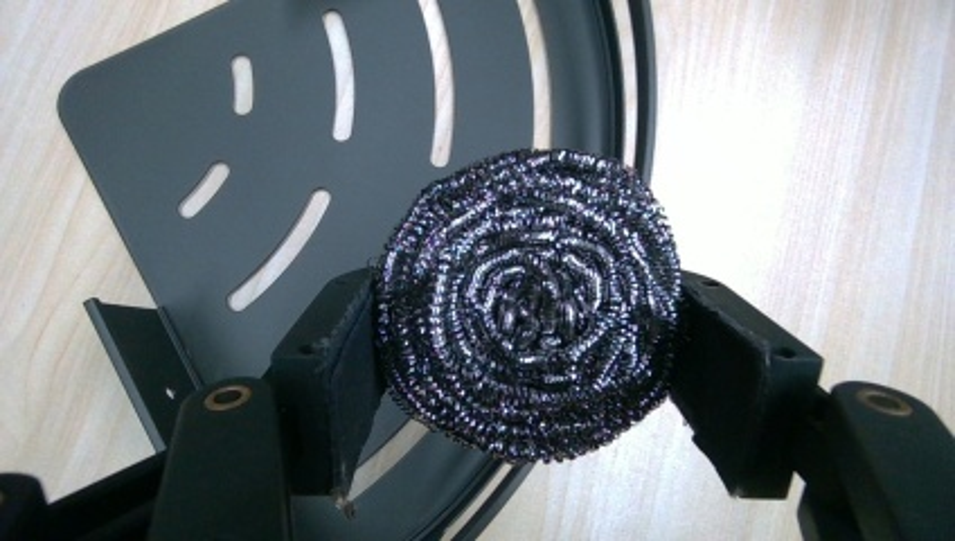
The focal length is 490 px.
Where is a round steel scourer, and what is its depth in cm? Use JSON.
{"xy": [528, 276], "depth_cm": 6.9}
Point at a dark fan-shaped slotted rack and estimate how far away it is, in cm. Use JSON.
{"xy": [154, 122], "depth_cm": 19.1}
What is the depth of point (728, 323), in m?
0.07
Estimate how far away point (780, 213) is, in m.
0.20
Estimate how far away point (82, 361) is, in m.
0.18
